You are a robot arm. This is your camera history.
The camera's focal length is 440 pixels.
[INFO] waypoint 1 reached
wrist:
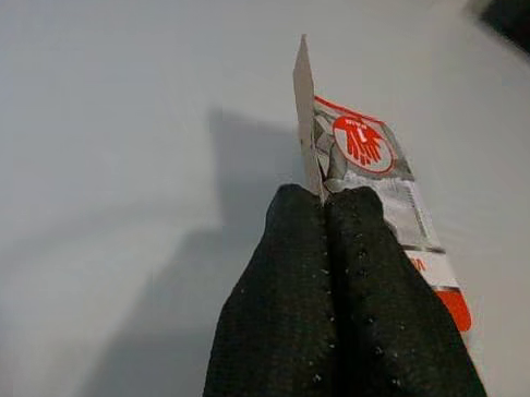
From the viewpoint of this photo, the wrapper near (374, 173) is 15.2 centimetres away.
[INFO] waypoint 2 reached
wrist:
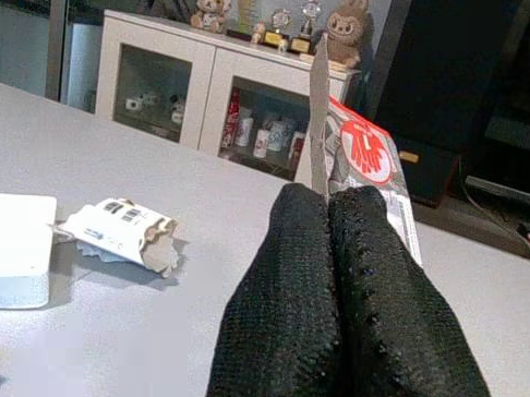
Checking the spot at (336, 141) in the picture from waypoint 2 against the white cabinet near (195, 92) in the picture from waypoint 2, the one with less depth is the spot at (336, 141) in the picture from waypoint 2.
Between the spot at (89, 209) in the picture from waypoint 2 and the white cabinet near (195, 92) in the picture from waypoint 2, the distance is 85.0 centimetres.
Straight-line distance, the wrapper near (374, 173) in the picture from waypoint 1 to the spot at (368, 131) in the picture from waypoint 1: 2.3 centimetres.
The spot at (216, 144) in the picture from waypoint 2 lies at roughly 125.9 centimetres from the camera.
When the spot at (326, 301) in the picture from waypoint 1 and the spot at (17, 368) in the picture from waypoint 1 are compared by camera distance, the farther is the spot at (17, 368) in the picture from waypoint 1.
